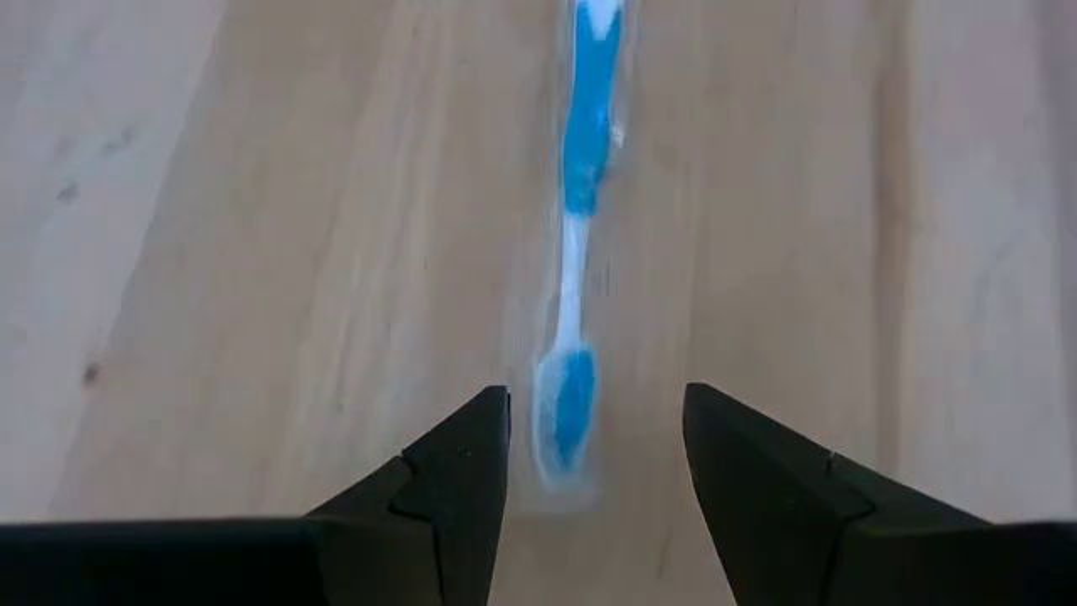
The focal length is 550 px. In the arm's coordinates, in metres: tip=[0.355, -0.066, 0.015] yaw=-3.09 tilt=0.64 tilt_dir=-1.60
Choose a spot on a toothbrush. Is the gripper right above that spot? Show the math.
Toothbrush: pixel (566, 371)
Where the gripper would land: (579, 414)
Offset right in the picture ≈ -0.003 m
Offset up in the picture ≈ 0.010 m
Picture right, in the arm's axes = (cos(yaw), sin(yaw)) = (cos(-3.09), sin(-3.09)) = (-0.999, -0.052)
Picture up, in the arm's axes = (-sin(yaw), cos(yaw)) = (0.052, -0.999)
Move = offset right · picture right + offset up · picture up = -0.003 · (-0.999, -0.052) + 0.010 · (0.052, -0.999) = (0.004, -0.010) m
New position = tip + move = (0.355, -0.066) + (0.004, -0.010) = (0.359, -0.076) m
Length of the move = √(0.004² + (-0.010)²) = 0.011 m
Lined up (within 0.02 m)? 0.011 < 0.02, so yes
